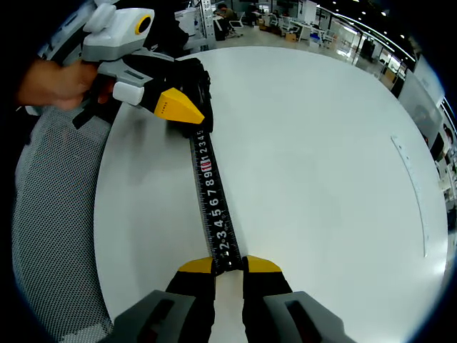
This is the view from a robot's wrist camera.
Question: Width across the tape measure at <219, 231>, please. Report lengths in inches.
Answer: 0.9 inches

